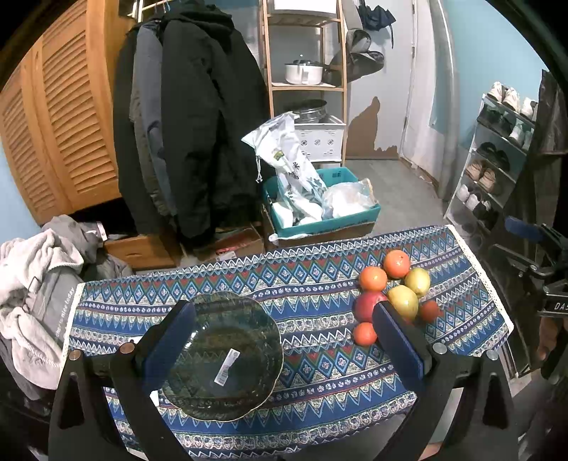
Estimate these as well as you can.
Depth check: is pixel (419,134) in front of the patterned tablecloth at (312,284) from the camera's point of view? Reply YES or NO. NO
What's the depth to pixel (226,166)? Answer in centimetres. I'd say 65.4 cm.
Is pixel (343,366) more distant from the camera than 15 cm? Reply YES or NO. YES
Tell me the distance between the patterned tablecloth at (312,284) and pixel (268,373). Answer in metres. That's roughly 0.213 m.
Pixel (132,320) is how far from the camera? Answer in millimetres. It's about 392 mm away.
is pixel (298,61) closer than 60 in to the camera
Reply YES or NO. YES
